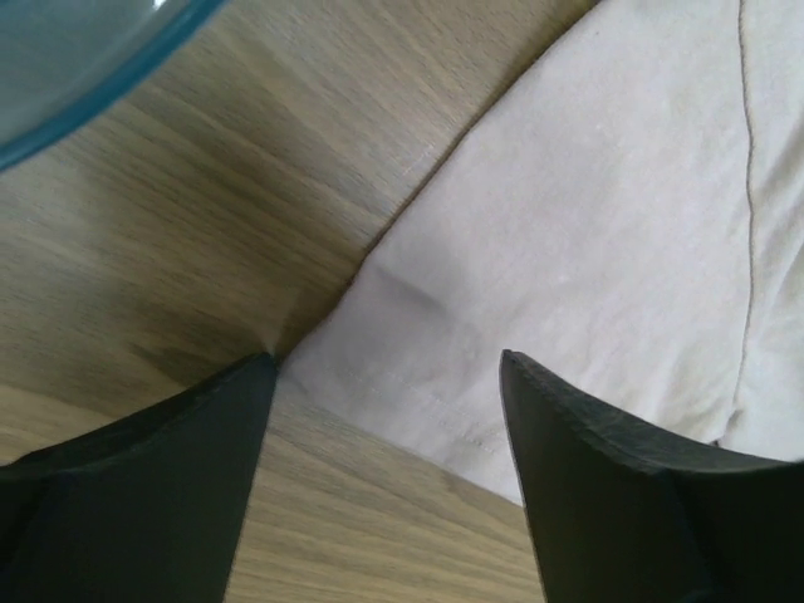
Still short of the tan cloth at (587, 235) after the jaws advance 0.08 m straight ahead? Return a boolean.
False
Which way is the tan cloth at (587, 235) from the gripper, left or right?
Right.
